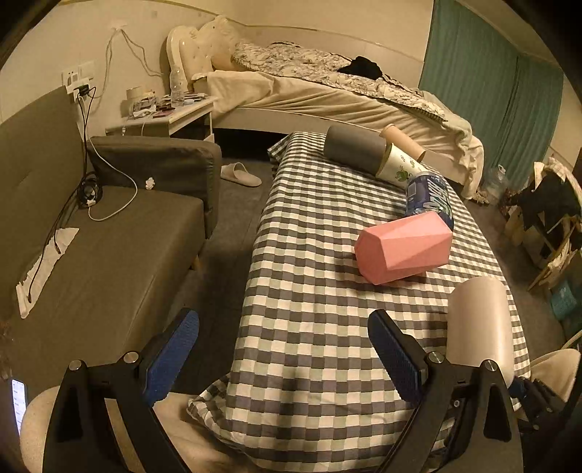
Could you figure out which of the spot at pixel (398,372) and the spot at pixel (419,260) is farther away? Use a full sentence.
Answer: Comparing the spot at pixel (419,260) and the spot at pixel (398,372), the more distant object is the spot at pixel (419,260).
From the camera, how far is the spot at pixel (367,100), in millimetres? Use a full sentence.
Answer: The camera is separated from the spot at pixel (367,100) by 953 mm.
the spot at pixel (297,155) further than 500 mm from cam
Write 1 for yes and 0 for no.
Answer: 0
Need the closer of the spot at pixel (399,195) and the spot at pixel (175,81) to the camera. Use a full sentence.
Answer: Looking at the spot at pixel (399,195) and the spot at pixel (175,81), the camera sits closer to the spot at pixel (399,195).
